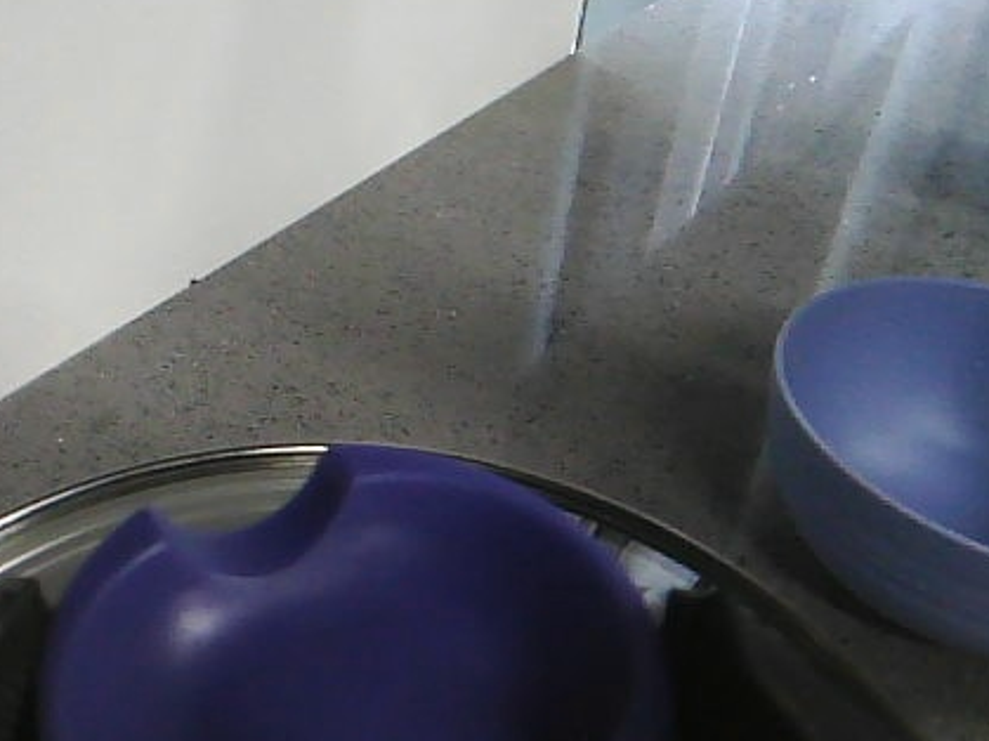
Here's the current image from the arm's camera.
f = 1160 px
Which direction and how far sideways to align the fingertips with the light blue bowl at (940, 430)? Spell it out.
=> Two hundred six millimetres right.
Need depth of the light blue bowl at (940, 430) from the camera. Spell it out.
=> Four hundred eleven millimetres.
